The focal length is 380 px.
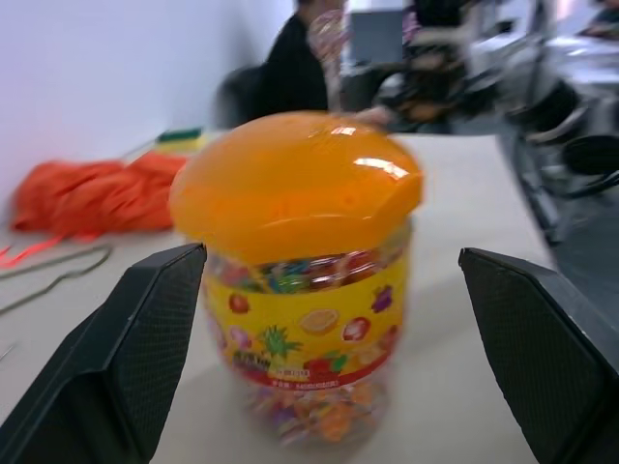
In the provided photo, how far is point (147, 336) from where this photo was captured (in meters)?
0.07

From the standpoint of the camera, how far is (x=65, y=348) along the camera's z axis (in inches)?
2.33

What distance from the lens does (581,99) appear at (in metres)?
0.37

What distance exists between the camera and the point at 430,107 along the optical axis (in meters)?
0.32

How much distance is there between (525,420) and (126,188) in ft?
1.96

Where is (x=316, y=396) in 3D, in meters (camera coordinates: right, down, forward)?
(0.004, 0.093, 0.216)

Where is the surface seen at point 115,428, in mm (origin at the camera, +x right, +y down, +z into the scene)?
(-31, 31, 60)

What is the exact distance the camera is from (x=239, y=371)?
22.1 cm

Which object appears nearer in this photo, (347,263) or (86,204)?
(347,263)

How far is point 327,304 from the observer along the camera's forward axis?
0.18 m

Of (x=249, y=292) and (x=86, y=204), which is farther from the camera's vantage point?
(x=86, y=204)

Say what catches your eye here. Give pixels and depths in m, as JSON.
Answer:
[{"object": "jar", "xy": [301, 320], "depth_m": 0.184}]

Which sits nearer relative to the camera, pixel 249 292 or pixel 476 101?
pixel 249 292

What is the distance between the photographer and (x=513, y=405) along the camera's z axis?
77 millimetres

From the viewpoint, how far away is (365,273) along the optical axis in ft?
0.58

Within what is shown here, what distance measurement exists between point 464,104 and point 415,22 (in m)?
0.08

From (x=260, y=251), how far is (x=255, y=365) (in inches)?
3.05

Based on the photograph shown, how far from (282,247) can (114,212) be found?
46.7 centimetres
